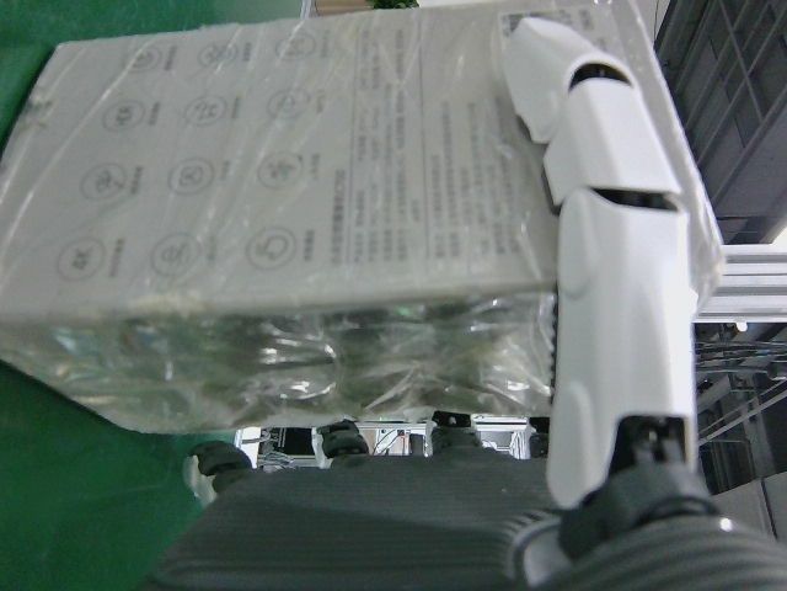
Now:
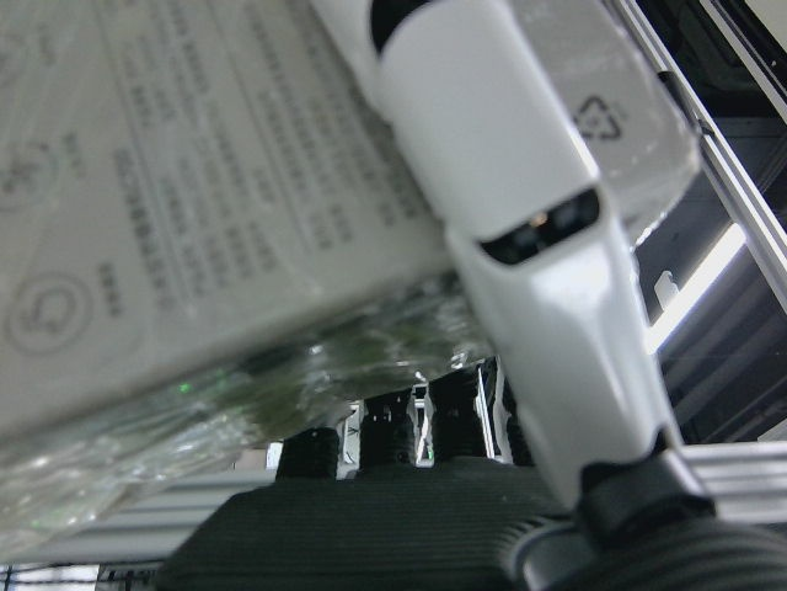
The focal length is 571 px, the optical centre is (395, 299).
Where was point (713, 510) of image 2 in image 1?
on the gripper
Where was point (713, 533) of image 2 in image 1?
on the gripper
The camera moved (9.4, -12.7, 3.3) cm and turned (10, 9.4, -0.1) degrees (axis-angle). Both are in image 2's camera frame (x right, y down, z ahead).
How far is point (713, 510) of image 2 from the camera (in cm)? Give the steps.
Match in image 1: it moves with the camera, so can't triangulate
Estimated depth ≈ 9.3 cm
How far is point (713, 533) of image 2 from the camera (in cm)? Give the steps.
Match in image 1: it moves with the camera, so can't triangulate
Estimated depth ≈ 8.4 cm
